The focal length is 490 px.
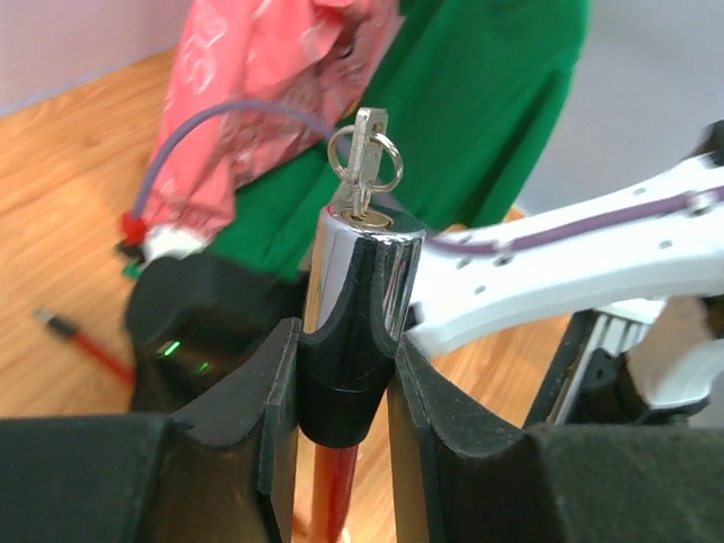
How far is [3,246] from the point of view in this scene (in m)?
0.49

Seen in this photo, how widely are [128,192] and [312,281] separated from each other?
528mm

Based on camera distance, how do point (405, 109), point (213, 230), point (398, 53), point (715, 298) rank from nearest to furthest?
1. point (715, 298)
2. point (213, 230)
3. point (405, 109)
4. point (398, 53)

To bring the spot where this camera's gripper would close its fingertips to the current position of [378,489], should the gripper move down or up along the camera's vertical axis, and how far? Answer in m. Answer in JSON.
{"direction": "down", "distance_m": 0.196}

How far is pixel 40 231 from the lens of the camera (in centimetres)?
50.7

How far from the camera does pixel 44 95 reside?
1.963 ft

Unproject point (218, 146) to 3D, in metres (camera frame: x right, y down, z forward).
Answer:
(-0.134, -0.117, 0.455)

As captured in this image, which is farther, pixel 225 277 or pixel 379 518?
pixel 379 518

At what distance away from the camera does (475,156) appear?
439 mm

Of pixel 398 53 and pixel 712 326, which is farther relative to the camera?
pixel 398 53

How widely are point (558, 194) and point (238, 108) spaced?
1.833 feet

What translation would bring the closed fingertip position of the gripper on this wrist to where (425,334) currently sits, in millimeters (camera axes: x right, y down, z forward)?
(38, 15, 123)

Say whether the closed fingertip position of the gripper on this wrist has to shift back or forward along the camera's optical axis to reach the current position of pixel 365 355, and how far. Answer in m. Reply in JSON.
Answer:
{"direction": "back", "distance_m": 0.034}

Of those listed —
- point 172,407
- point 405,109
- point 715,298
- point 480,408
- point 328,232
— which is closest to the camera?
point 480,408

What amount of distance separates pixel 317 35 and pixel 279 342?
14.88 inches

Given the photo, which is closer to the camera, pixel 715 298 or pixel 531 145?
pixel 715 298

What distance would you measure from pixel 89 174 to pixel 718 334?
0.62 meters

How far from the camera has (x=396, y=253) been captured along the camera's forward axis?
0.346 ft

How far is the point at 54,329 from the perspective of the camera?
459mm

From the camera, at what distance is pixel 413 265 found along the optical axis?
11.1 centimetres

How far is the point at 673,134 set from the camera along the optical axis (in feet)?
2.14

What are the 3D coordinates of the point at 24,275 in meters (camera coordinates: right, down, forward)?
(-0.337, 0.004, 0.478)

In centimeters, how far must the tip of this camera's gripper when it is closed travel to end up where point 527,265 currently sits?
14.6

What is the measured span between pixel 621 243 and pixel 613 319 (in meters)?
0.54

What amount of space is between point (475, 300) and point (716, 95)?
0.55 m

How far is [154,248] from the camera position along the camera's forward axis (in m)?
0.36

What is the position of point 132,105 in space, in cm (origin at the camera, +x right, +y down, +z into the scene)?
(-30.3, -21.9, 63.8)
